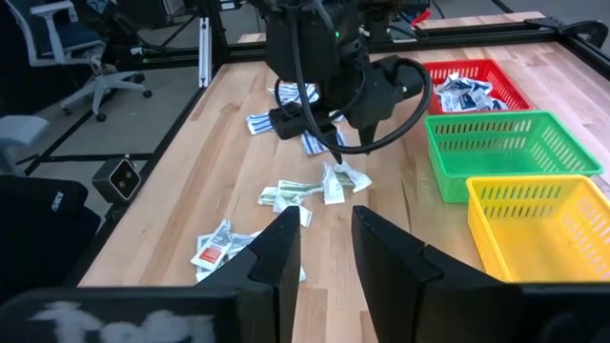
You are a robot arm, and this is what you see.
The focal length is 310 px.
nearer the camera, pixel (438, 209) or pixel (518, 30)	Pixel (438, 209).
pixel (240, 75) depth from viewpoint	0.68 m.
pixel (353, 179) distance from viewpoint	0.40 m.
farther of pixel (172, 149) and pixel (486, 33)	Pixel (486, 33).
